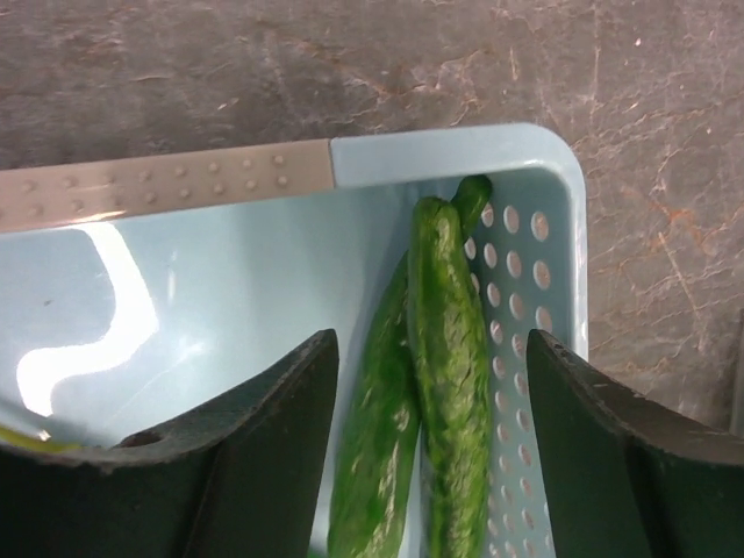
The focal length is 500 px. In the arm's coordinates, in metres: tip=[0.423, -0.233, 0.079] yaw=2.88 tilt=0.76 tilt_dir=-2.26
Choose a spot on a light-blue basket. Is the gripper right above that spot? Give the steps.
Light-blue basket: pixel (145, 272)
Going straight down, the gripper lands at: (410, 324)
Offset right in the image ≈ -0.082 m
Offset up in the image ≈ 0.017 m
Image right, in the arm's axes = (cos(yaw), sin(yaw)) = (cos(2.88), sin(2.88)) = (-0.966, 0.259)
Image up, in the arm's axes = (-sin(yaw), cos(yaw)) = (-0.259, -0.966)
Move = offset right × image right + offset up × image up = -0.082 × (-0.966, 0.259) + 0.017 × (-0.259, -0.966) = (0.075, -0.038) m
Goal = tip + move = (0.423, -0.233) + (0.075, -0.038) = (0.498, -0.271) m
Length of the move = √(0.075² + (-0.038)²) = 0.084 m
Lined up (within 0.02 m)? 0.084 ≥ 0.02, so no
